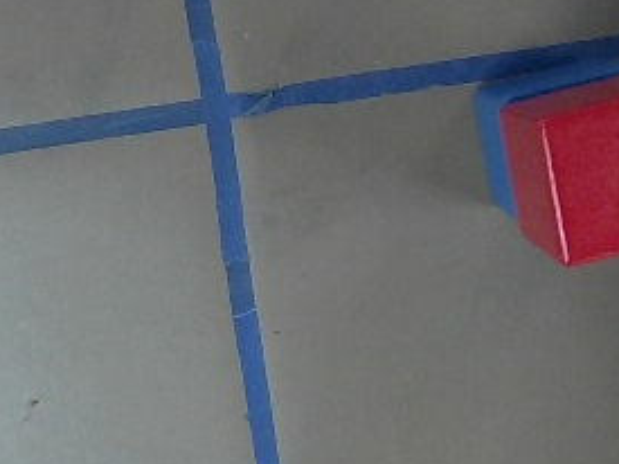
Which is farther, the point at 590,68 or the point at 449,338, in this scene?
the point at 449,338

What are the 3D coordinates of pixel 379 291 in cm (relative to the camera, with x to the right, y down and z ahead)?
(2.9, 2.5, 43.2)

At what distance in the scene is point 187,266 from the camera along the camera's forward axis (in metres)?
0.425

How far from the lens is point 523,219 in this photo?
381 millimetres

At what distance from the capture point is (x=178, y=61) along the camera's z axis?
40.9 cm

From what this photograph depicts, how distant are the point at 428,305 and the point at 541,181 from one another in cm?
10.6

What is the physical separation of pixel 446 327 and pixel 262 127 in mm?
114

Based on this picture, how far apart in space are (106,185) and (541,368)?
0.197 meters

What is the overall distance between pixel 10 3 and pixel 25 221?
85 millimetres

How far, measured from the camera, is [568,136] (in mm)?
330

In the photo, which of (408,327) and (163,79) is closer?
(163,79)

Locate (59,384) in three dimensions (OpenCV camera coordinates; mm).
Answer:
(-105, 64, 430)

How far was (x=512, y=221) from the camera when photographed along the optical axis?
43.1 centimetres

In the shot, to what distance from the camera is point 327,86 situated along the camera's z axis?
16.34 inches

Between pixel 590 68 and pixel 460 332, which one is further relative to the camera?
pixel 460 332

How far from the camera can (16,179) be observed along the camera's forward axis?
41.3cm

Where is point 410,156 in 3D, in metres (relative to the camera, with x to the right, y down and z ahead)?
(0.041, -0.030, 0.423)

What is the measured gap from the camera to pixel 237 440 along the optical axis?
1.444 ft

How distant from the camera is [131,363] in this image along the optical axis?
0.431 m

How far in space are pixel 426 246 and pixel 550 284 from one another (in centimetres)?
5.5

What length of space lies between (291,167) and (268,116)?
0.89 inches
